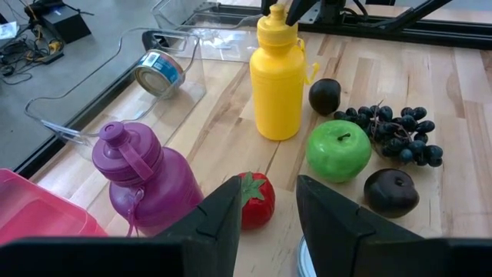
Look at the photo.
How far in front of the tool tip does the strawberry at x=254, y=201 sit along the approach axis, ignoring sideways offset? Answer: It's 13.8 cm.
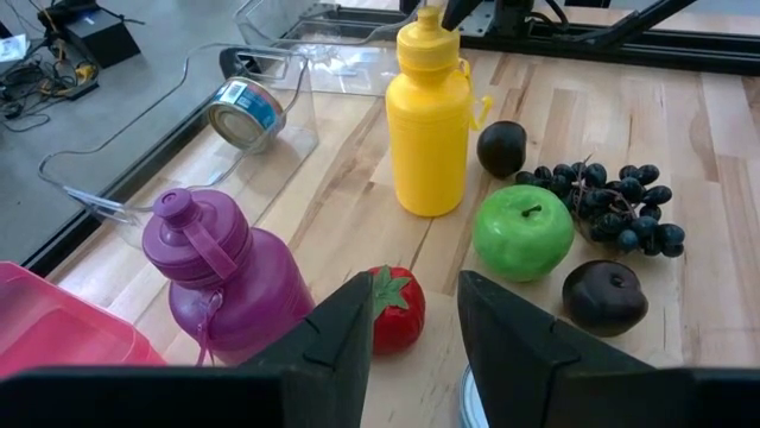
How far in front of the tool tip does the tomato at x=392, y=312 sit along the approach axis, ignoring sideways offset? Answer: It's 13.7 cm.
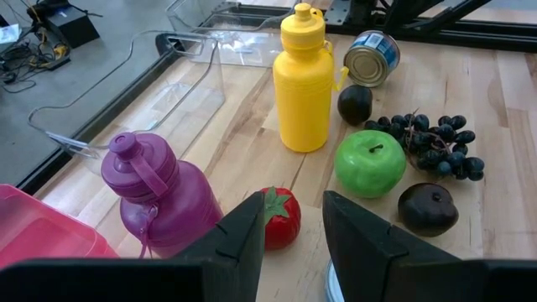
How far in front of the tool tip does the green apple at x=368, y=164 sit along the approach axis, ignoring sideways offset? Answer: It's 18.0 cm.
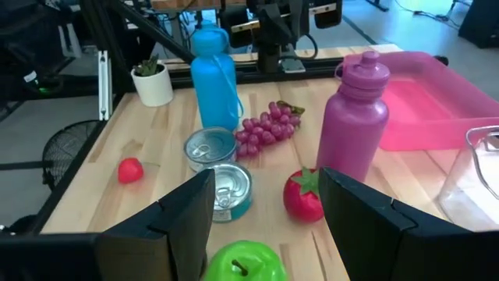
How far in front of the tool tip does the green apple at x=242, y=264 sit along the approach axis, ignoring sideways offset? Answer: It's 7.9 cm.
